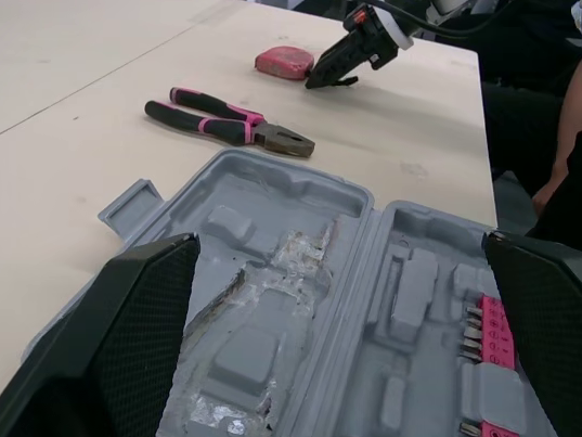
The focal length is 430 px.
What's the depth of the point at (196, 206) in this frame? Approx. 29 centimetres
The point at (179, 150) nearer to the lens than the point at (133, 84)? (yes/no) Yes
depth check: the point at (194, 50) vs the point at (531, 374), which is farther The point at (194, 50)
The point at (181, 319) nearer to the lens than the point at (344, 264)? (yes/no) Yes
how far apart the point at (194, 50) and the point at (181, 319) Approx. 51 centimetres
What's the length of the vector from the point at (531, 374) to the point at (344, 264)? Approx. 18 centimetres
